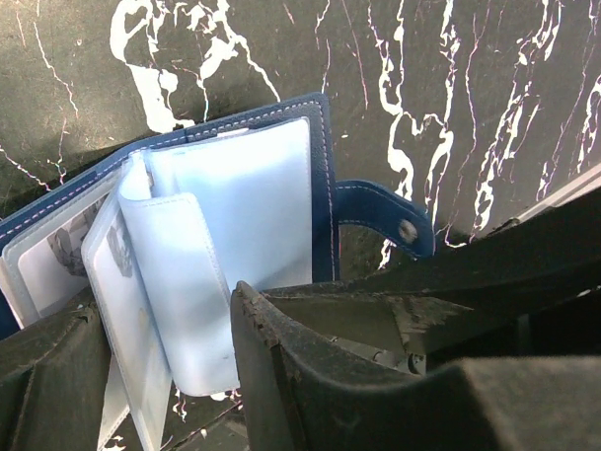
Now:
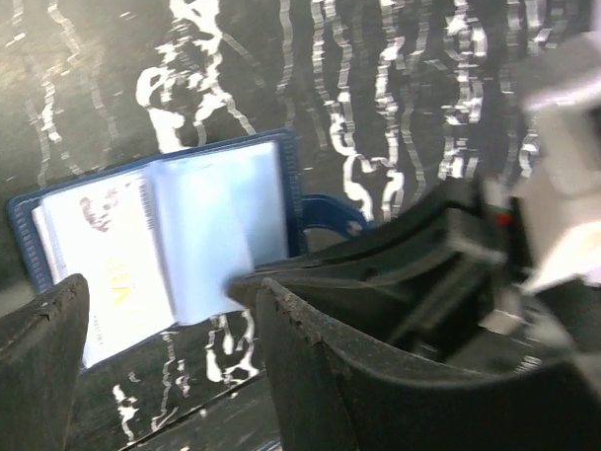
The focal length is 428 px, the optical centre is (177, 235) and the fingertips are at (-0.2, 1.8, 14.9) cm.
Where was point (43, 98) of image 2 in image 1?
out of view
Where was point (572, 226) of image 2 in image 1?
out of view
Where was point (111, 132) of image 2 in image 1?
[69, 106]
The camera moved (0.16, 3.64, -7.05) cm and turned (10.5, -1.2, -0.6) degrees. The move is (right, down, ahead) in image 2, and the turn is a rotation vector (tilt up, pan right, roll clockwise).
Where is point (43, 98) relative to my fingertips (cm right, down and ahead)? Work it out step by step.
In image 1: out of view, so can't triangulate
Estimated depth ~ 20.4 cm
Right of the camera = (x - centre x) * depth / focal length = (43 - 177) * 20.4 / 428 = -6.4 cm
Down from the camera = (y - centre y) * depth / focal length = (98 - 235) * 20.4 / 428 = -6.5 cm
From the fingertips = (right, down, depth) - fingertips = (-6.4, -6.5, 20.4) - (-0.2, 1.8, 14.9) = (-6.2, -8.3, 5.5) cm
Would closing now pinch that exact spot? no
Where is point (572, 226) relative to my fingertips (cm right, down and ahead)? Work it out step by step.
In image 1: out of view, so can't triangulate
Estimated depth ~ 13.3 cm
Right of the camera ~ 12.5 cm
Down from the camera ~ -0.3 cm
From the fingertips = (right, down, depth) - fingertips = (12.5, -0.3, 13.3) - (-0.2, 1.8, 14.9) = (12.7, -2.1, -1.6) cm
Would closing now pinch that exact spot? no
